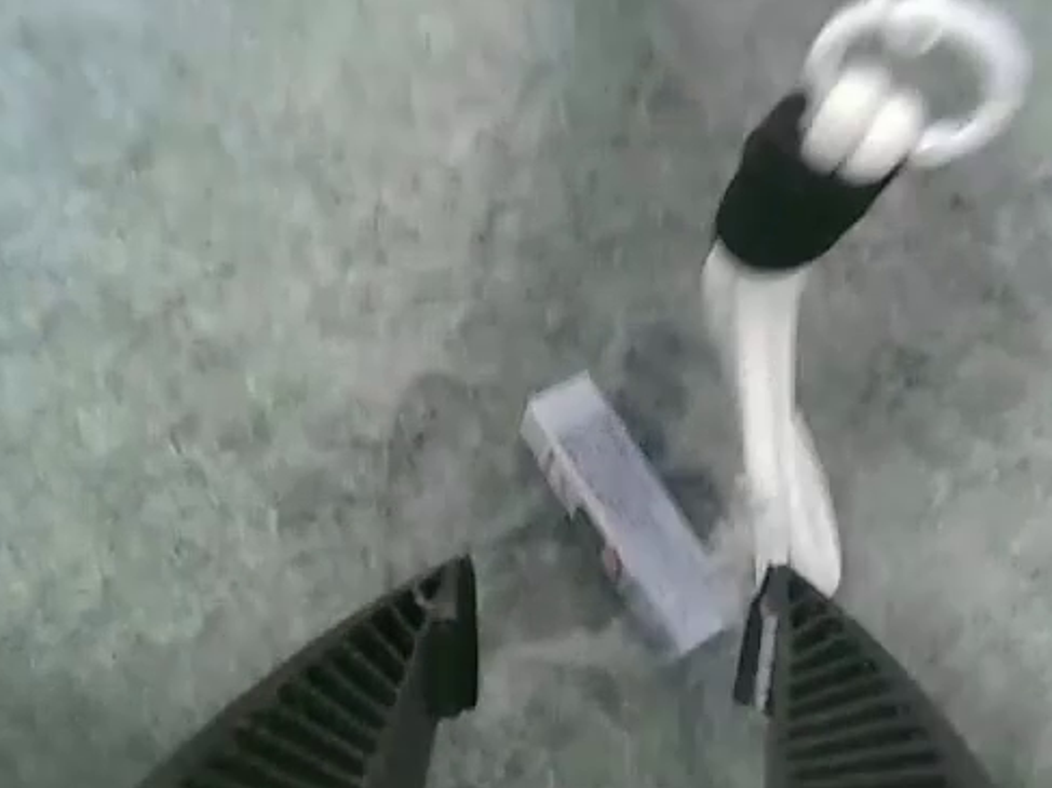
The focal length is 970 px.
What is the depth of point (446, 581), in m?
0.125
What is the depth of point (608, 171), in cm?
22.9
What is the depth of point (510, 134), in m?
0.231
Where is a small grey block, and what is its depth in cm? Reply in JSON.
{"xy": [627, 512], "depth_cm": 19.2}
